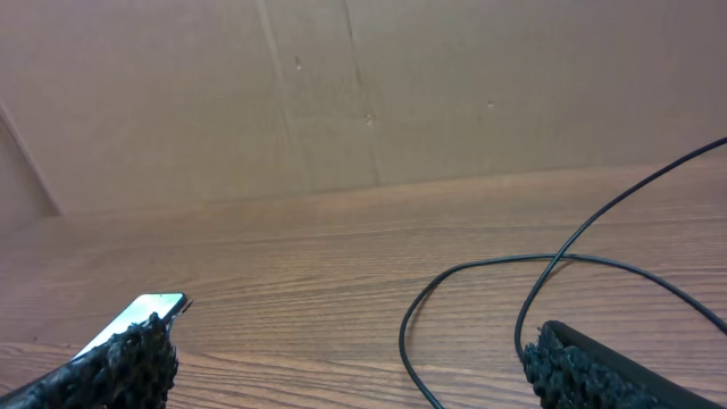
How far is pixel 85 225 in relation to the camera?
31.93 inches

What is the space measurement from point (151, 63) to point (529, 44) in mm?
641

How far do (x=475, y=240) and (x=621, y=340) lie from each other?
18.5 cm

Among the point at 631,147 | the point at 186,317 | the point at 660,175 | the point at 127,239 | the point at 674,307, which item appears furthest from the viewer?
the point at 127,239

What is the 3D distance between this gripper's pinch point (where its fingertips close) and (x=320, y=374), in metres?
0.251

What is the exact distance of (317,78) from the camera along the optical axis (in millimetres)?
609

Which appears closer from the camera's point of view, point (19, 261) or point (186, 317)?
point (186, 317)

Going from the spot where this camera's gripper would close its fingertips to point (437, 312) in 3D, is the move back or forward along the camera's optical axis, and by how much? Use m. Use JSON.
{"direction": "forward", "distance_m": 0.257}

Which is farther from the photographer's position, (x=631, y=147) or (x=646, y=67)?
(x=631, y=147)

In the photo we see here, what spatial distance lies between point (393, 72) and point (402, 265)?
31.2 cm

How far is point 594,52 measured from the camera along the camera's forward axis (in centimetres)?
50.1

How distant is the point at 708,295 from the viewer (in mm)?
304

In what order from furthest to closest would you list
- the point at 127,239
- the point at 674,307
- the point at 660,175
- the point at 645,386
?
the point at 127,239
the point at 660,175
the point at 674,307
the point at 645,386

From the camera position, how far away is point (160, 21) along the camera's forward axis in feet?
2.069

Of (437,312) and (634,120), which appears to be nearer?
(437,312)

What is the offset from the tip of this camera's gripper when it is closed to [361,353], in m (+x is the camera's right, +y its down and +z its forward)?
(0.002, 0.099, 0.231)

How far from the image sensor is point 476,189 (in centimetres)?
57.1

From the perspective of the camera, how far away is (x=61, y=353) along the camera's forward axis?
414mm

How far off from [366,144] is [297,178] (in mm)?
154

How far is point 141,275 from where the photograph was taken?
21.50 inches

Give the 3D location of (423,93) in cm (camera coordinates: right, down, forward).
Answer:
(9.9, -17.1, 57.9)

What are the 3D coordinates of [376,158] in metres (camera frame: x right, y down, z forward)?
(0.029, -0.077, 0.643)

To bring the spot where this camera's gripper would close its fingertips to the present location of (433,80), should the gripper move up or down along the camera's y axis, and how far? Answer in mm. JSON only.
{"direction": "up", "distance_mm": 223}

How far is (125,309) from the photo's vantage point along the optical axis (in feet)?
1.488

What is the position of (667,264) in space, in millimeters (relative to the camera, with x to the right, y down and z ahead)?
(291, 58, 345)

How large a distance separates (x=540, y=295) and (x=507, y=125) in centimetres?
31.1

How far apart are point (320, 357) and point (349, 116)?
0.408 meters
